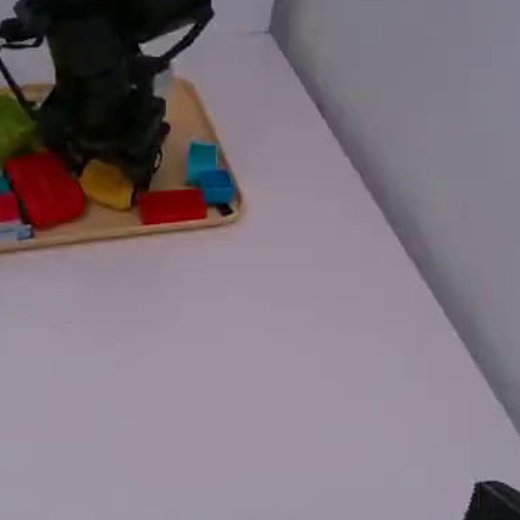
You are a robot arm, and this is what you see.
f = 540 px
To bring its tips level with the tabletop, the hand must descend 11.6 in.
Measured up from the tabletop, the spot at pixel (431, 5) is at 7.0 in.
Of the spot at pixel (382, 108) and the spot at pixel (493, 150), the spot at pixel (493, 150) is higher.
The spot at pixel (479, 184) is 3.8 in above the tabletop.
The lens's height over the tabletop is 15.4 in.
